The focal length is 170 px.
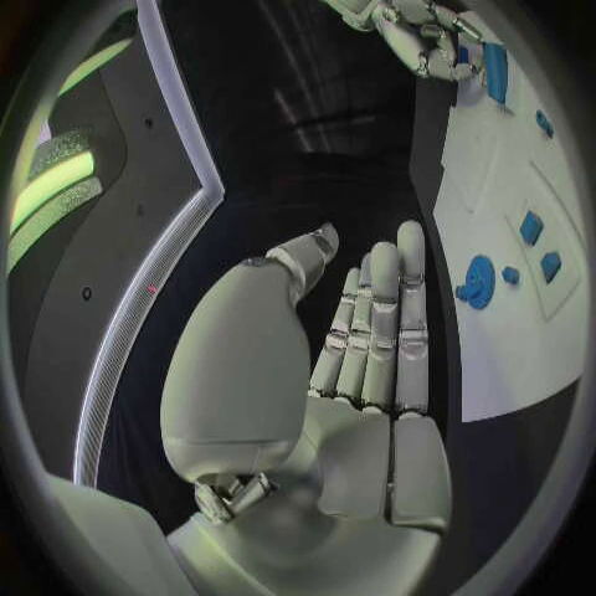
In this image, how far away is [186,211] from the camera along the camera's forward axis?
1127mm

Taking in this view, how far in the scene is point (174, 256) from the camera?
105.1 centimetres

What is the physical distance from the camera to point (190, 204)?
1.15 meters

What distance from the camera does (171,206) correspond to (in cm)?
103.1

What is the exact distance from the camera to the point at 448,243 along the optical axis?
0.821 ft

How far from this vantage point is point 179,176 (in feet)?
3.45

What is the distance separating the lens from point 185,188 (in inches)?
43.68

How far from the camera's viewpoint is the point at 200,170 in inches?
47.50

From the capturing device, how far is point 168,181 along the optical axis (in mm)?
977

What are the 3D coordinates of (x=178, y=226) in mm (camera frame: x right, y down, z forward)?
(-967, -455, 1070)

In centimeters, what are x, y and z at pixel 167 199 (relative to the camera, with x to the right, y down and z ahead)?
(-106.2, -63.2, 99.0)
